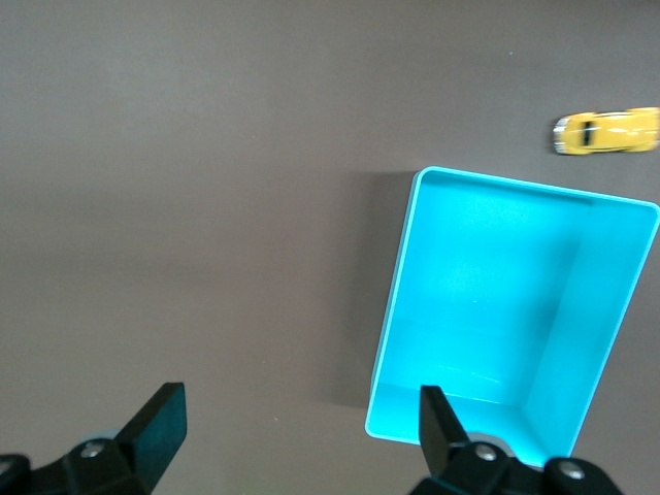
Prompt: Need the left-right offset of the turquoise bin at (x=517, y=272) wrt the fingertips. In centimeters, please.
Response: right by 25.2 cm

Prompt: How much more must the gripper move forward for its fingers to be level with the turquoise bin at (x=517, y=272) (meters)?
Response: approximately 0.346 m

